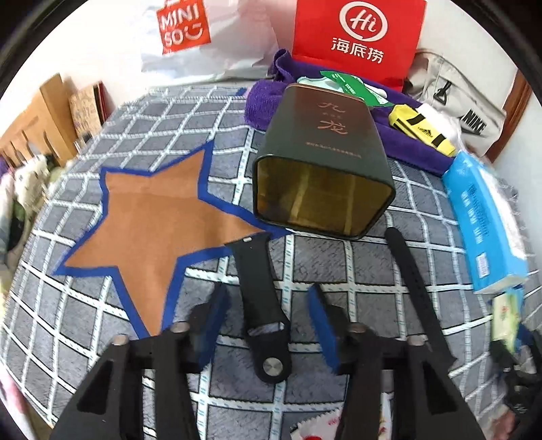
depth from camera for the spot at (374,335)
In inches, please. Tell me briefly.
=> Somewhere near 2.7 in.
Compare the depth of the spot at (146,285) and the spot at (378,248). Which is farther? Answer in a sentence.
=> It's the spot at (378,248).
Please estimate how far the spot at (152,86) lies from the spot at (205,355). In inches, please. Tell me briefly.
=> Approximately 16.8 in.
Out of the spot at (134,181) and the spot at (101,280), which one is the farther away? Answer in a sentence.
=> It would be the spot at (134,181).
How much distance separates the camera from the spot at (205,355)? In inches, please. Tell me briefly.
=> Maybe 2.7 in.
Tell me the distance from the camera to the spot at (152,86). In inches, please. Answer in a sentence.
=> It's 10.6 in away.
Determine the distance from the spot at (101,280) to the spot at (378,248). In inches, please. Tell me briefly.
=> Looks like 8.3 in.
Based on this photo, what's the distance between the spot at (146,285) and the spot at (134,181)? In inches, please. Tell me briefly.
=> About 4.0 in, straight-line.
